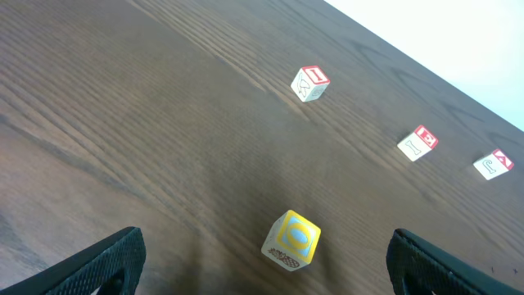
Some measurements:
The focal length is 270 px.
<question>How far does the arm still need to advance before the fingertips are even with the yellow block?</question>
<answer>7.2 centimeters</answer>
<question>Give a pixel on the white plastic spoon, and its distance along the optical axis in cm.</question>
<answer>No white plastic spoon in view</answer>
